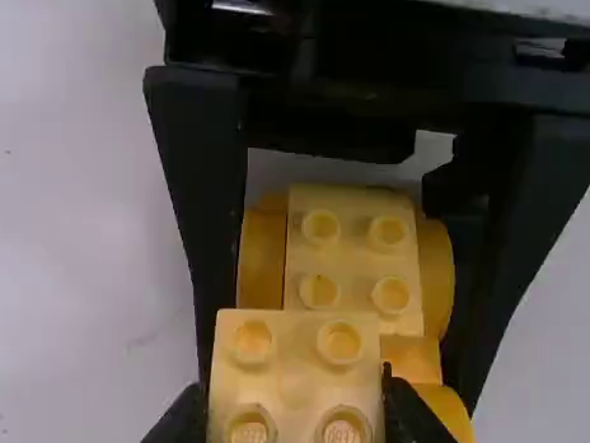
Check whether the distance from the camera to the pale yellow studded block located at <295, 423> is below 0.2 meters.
yes
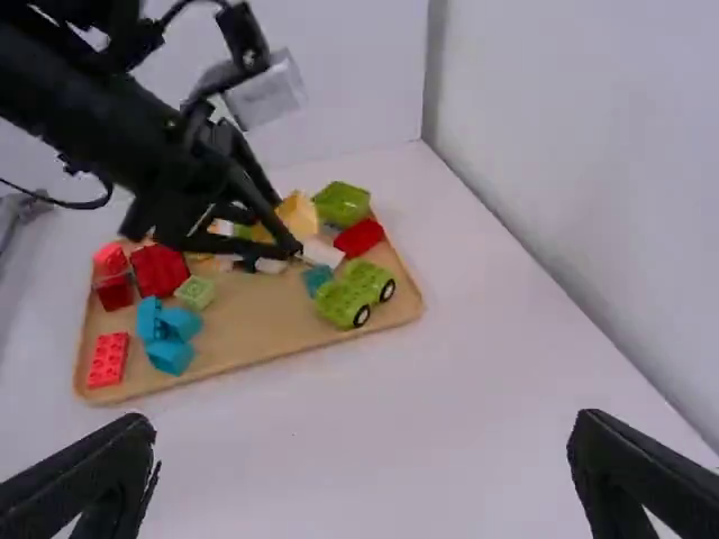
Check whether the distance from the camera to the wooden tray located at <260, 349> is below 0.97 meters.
yes
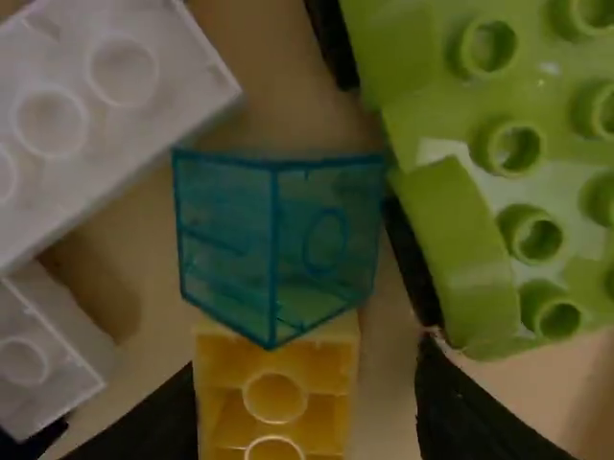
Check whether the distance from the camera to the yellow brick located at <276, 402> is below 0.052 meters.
no
